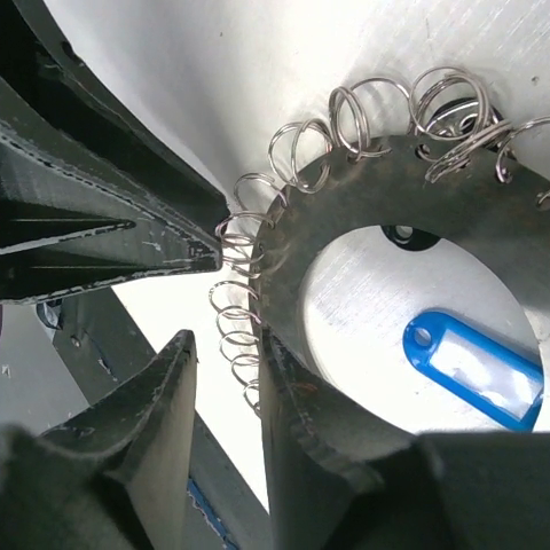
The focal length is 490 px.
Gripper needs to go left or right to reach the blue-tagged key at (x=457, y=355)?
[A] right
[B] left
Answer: A
